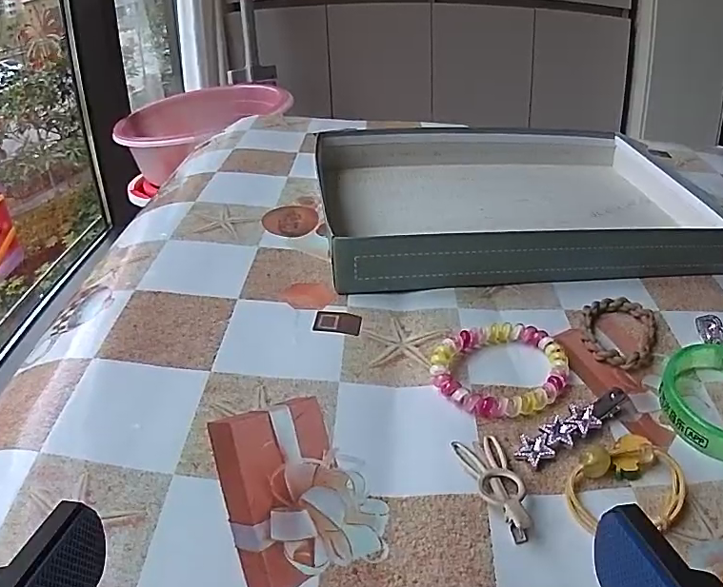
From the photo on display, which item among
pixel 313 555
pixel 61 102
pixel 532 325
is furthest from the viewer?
pixel 61 102

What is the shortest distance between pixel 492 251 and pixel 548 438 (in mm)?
132

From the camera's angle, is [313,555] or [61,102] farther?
[61,102]

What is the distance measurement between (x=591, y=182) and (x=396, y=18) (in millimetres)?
1216

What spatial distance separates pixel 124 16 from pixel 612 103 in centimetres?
137.2

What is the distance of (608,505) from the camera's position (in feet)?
0.69

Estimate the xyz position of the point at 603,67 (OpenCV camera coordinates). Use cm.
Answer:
(70.0, -66.7, 151.9)

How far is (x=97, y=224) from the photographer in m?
1.29

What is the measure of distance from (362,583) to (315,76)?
1.61 meters

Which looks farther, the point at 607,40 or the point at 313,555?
the point at 607,40

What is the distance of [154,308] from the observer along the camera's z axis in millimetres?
319

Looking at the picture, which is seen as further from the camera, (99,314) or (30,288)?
(30,288)

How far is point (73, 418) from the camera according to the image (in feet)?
0.79

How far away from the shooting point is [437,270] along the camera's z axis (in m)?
0.34

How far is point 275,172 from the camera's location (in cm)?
50.7

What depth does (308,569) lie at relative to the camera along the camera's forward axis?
0.619 ft

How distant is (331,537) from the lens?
20.2 centimetres

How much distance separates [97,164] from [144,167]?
0.19 meters

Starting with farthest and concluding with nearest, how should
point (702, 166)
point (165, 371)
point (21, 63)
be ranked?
point (21, 63) → point (702, 166) → point (165, 371)

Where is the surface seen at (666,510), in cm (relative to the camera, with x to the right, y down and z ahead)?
(12.2, 8.4, 20.0)

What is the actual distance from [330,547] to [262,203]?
30.6cm

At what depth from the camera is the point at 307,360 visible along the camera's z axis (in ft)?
0.95

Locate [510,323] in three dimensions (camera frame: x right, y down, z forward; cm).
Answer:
(7.8, 1.5, 30.3)
